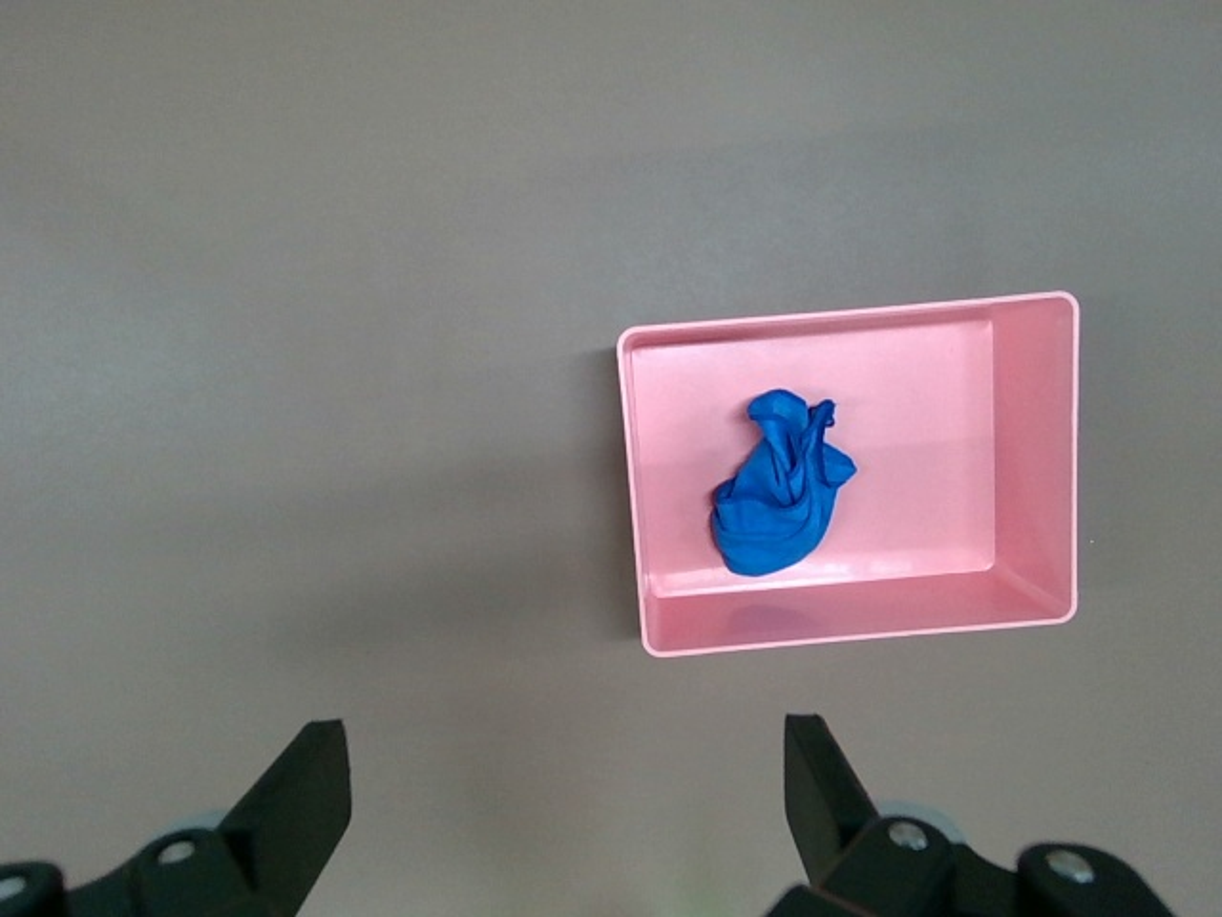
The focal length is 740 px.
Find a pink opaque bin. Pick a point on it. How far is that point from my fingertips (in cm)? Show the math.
Where the fingertips would meet: pixel (566, 730), depth: about 16.4 cm
Pink opaque bin: pixel (951, 535), depth: about 63.1 cm
Ahead = object depth - fingertip depth = 63.1 - 16.4 = 46.7 cm
Right of the fingertips: about 29.9 cm
Down from the fingertips: about 0.4 cm
Straight-line distance = sqrt(ahead^2 + right^2 + down^2) = sqrt(46.7^2 + 29.9^2 + 0.4^2) = 55.5 cm
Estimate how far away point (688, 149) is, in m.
0.585
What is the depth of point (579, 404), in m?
0.616
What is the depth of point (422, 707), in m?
0.658
